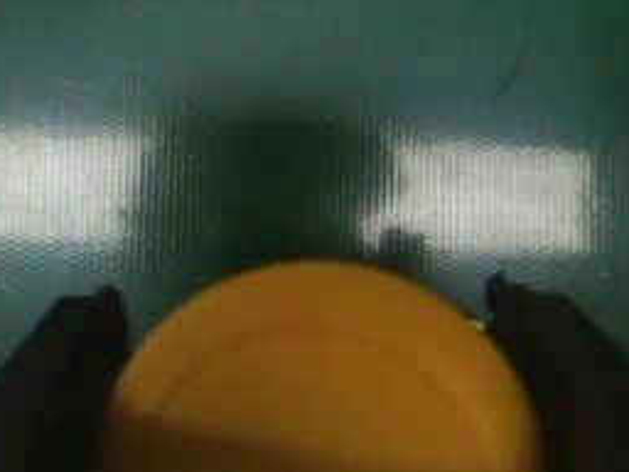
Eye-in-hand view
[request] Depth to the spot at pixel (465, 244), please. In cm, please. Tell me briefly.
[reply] Roughly 18.5 cm from the viewpoint.
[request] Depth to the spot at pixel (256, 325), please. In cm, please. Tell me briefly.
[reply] Roughly 11.0 cm from the viewpoint.
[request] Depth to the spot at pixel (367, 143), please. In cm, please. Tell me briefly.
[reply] Roughly 18.5 cm from the viewpoint.
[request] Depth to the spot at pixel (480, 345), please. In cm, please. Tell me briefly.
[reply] Roughly 11.2 cm from the viewpoint.
